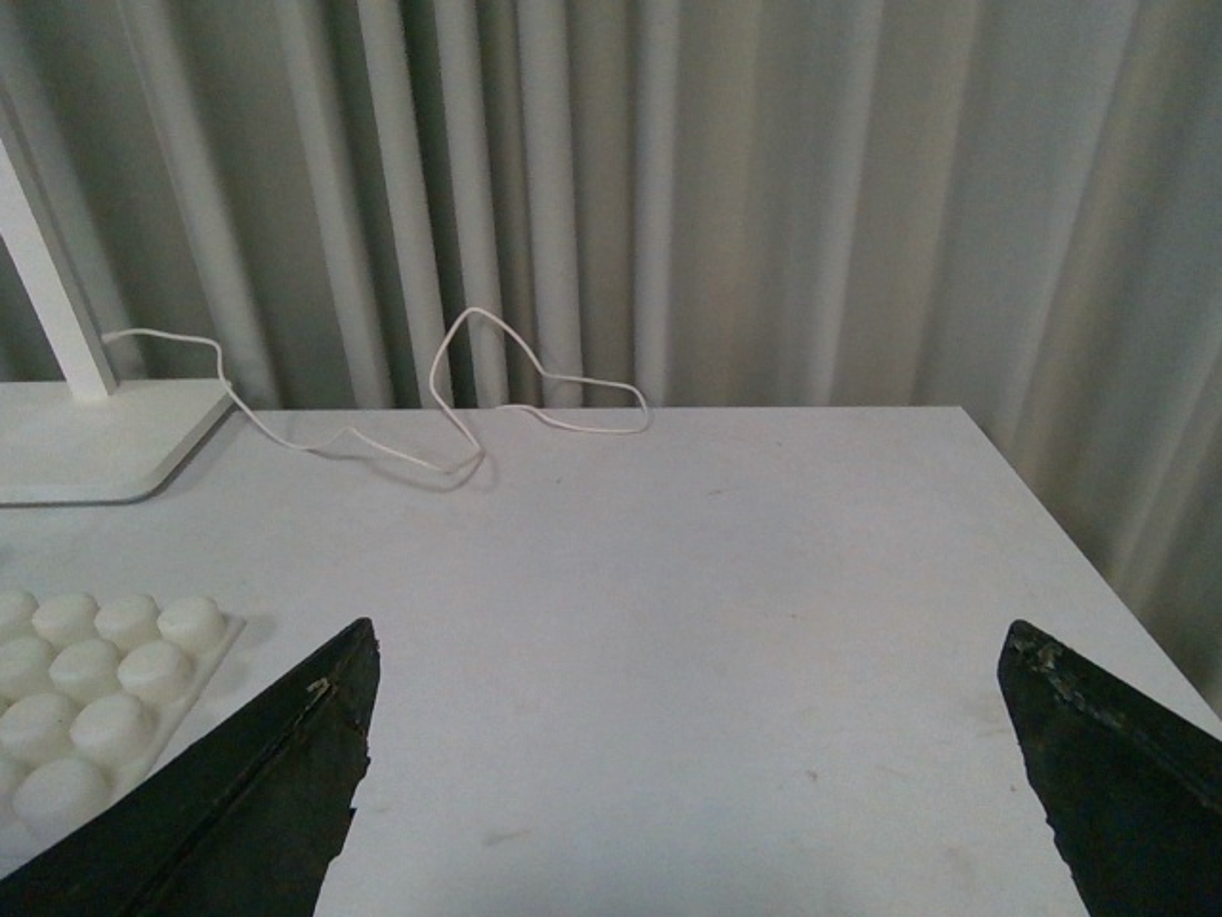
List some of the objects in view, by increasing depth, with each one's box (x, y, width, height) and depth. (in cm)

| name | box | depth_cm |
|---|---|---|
| white egg tray | [0, 592, 242, 285] | 32.5 |
| white monitor stand | [0, 132, 229, 372] | 54.2 |

